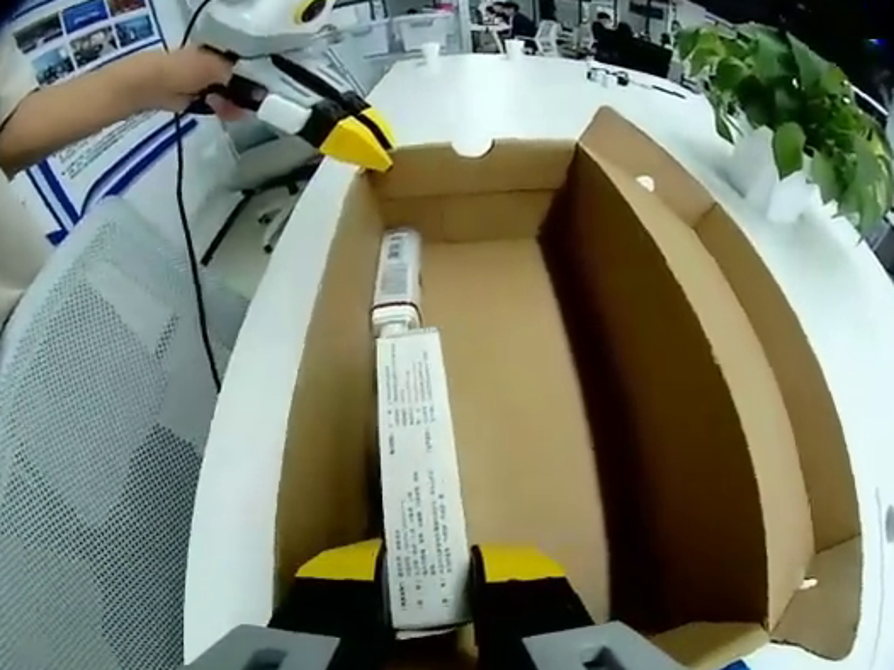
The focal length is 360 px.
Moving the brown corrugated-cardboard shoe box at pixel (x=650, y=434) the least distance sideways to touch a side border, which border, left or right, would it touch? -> Right
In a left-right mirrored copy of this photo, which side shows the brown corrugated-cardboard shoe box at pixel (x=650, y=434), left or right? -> Left
